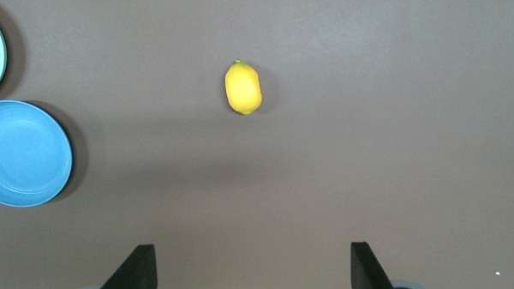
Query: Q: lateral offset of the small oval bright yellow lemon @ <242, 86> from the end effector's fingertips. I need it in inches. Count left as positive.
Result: 1.5
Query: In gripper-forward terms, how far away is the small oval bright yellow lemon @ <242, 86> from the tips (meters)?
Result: 0.379
